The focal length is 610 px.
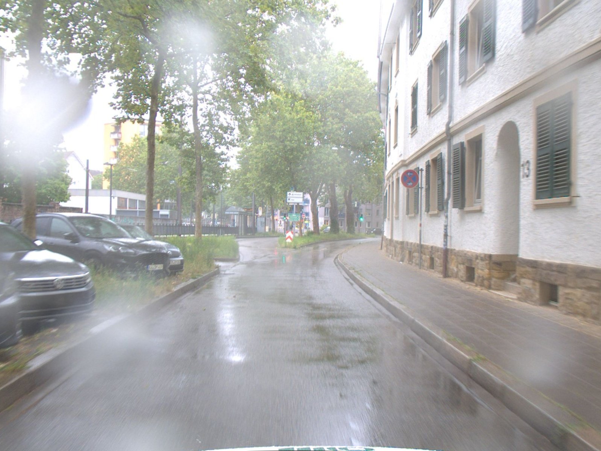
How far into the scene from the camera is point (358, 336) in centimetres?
787

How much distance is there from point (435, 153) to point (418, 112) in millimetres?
3617

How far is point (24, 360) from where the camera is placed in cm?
538

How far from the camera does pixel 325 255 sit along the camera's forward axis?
52.0 m

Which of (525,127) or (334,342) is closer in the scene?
(334,342)

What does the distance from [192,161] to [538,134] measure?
22.7m

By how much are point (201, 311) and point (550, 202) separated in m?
5.97

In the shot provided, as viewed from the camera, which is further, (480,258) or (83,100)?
(83,100)

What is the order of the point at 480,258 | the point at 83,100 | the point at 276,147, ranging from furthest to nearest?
the point at 276,147, the point at 83,100, the point at 480,258

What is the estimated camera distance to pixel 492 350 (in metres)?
6.54

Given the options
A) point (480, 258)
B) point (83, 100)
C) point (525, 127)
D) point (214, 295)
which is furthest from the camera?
point (83, 100)

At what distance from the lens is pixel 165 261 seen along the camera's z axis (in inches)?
533

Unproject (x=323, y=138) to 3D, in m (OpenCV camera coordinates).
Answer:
(2.41, -8.69, 63.90)

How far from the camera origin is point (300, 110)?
5434 cm

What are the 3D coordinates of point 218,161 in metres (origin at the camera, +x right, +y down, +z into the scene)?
(-4.26, -3.18, 31.63)

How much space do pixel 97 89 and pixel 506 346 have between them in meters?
18.2

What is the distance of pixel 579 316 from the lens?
28.4ft

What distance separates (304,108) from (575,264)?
47.3 meters

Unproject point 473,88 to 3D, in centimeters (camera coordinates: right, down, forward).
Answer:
(410, -309, 1435)

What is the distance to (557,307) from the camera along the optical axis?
960 cm

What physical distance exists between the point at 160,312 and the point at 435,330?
13.7 ft

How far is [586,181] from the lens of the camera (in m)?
8.98
